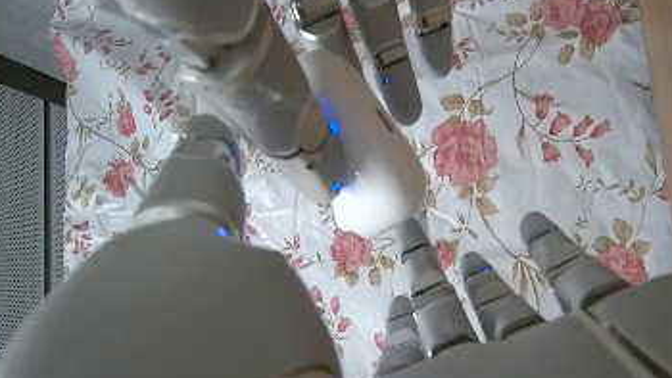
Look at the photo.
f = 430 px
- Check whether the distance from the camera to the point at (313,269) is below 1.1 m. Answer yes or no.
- yes
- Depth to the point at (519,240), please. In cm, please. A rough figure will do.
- I'd say 46 cm.
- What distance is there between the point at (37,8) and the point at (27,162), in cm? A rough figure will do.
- It comes to 43 cm.
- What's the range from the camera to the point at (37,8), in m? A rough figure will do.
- About 1.26 m from the camera.
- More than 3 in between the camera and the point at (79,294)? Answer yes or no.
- no
